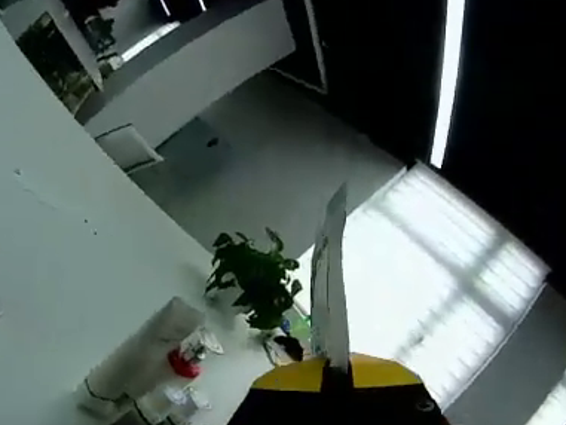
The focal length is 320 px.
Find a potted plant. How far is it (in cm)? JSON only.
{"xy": [257, 272], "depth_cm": 101.9}
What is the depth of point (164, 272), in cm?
79.9
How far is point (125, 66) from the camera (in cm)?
234.3
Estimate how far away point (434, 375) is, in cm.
217.5
